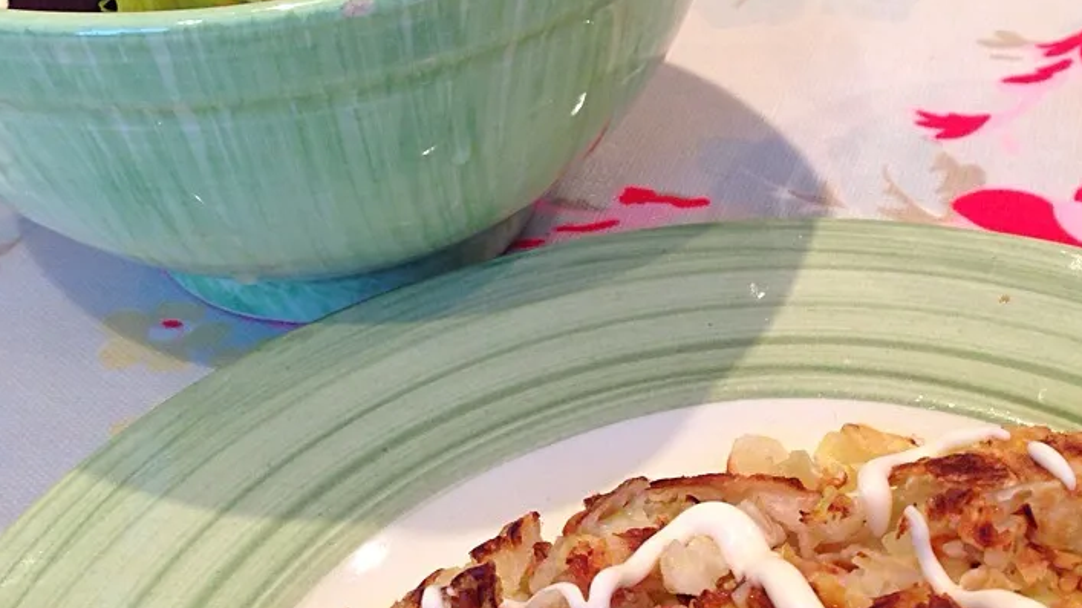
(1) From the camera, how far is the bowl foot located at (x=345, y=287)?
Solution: Somewhere near 43.2 centimeters.
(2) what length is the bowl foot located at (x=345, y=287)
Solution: Approximately 6.8 centimeters.
